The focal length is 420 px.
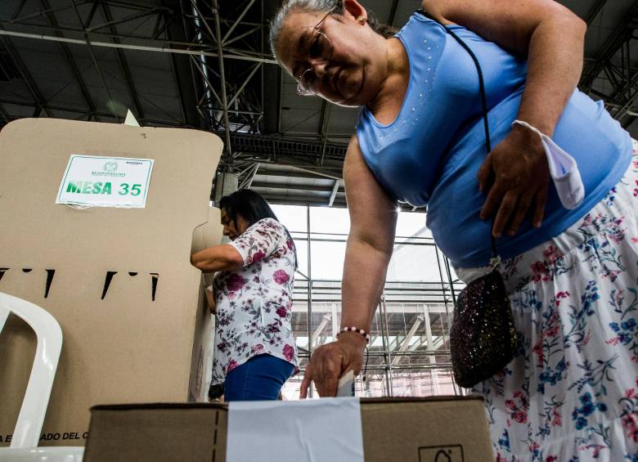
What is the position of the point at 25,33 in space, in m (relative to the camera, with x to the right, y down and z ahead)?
(-2.61, -1.75, 3.73)

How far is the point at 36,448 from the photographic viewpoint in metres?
0.59

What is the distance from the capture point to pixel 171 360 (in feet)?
3.05

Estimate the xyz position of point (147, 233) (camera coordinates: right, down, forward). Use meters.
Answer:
(-0.43, 0.01, 1.04)

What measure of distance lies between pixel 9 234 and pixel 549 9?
115 cm

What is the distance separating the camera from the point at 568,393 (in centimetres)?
42

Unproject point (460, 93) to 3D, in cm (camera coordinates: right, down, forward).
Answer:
(18, -17, 52)

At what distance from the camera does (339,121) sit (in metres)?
5.36

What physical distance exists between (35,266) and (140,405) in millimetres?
908

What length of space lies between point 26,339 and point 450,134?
3.12ft

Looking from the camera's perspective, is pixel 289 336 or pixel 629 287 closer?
pixel 629 287

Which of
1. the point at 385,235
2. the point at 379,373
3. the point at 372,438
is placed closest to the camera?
the point at 372,438

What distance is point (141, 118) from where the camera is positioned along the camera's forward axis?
197 inches

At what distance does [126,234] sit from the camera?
103 cm

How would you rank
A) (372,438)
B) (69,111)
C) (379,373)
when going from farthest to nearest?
1. (379,373)
2. (69,111)
3. (372,438)

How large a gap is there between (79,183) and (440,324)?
28.3 ft

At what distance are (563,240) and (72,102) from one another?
571 cm

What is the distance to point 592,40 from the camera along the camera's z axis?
4461 millimetres

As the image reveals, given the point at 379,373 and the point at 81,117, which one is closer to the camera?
the point at 81,117

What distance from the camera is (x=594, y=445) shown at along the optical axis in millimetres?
384

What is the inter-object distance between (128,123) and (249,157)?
4.21 m

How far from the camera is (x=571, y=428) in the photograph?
1.34 ft

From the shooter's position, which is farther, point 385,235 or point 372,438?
point 385,235
